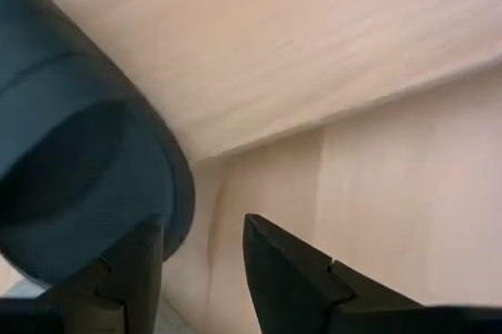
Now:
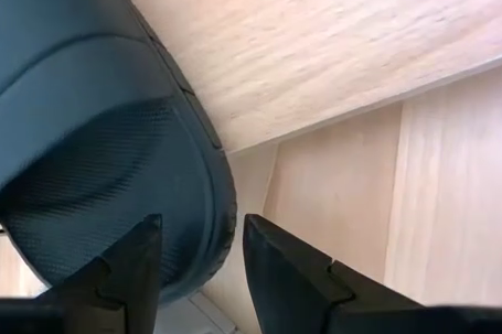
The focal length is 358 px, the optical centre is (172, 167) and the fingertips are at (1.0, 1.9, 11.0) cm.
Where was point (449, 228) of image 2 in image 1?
[357, 233]
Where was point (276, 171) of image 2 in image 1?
[222, 187]
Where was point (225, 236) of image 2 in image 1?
[178, 241]
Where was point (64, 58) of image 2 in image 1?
[39, 76]
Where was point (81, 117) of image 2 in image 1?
[56, 118]
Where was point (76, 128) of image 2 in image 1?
[52, 129]
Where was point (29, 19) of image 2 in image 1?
[10, 50]
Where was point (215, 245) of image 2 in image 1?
[171, 249]
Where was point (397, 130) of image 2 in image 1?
[318, 153]
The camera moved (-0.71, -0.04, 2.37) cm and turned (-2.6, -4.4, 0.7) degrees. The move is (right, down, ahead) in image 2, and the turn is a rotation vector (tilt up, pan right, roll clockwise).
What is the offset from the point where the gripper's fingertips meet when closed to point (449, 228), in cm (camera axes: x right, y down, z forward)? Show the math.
Match in image 1: (357, 233)
Lens distortion: small
Without the rotation = (357, 233) rotated by (2.6, 4.4, -0.7) degrees = (393, 216)
Parallax in x = 393 - 449 = -56 px
Pixels from centre = 393 - 172 = 221 px
Depth = (focal length × move right - pixels from centre × move ahead) / parallax = (358 × (-0.71) - 221 × 2.37) / (-56) = (-254.18 - 523.77) / (-56) = -777.95 / (-56) = 13.9 cm
Right of the camera = (x - centre x) × depth / focal length = (449 - 172) × 13.9 / 358 = 10.8 cm
Down from the camera = (y - centre y) × depth / focal length = (228 - 167) × 13.9 / 358 = 2.4 cm
Offset = (right, down, depth) - fingertips = (10.8, 2.4, 13.9) - (1.0, 1.9, 11.0) = (9.8, 0.5, 2.9) cm
Between the fingers? no
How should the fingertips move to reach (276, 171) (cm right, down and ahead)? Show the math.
Match in image 1: (222, 187)
Lens distortion: small
Without the rotation = (222, 187) rotated by (2.6, 4.4, -0.7) degrees = (250, 170)
Parallax in x = 250 - 276 = -26 px
Pixels from centre = 250 - 172 = 78 px
Depth = (focal length × move right - pixels from centre × move ahead) / parallax = (358 × (-0.71) - 78 × 2.37) / (-26) = (-254.18 - 184.86) / (-26) = -439.04 / (-26) = 16.9 cm
Right of the camera = (x - centre x) × depth / focal length = (276 - 172) × 16.9 / 358 = 4.9 cm
Down from the camera = (y - centre y) × depth / focal length = (171 - 167) × 16.9 / 358 = 0.2 cm
Offset = (right, down, depth) - fingertips = (4.9, 0.2, 16.9) - (1.0, 1.9, 11.0) = (3.9, -1.7, 5.9) cm
Between the fingers? no
